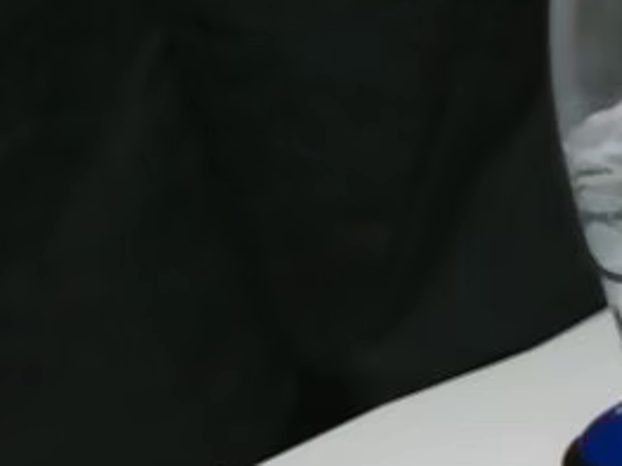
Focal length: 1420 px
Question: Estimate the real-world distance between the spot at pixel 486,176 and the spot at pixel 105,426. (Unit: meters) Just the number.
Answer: 0.202

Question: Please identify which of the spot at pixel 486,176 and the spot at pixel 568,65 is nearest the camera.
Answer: spot at pixel 568,65

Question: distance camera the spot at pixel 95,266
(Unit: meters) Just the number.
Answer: 0.591

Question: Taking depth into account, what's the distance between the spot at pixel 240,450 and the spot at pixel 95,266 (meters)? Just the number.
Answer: 0.110

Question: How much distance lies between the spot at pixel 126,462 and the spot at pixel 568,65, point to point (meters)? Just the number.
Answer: 0.389

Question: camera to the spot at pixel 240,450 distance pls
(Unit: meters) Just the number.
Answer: 0.635

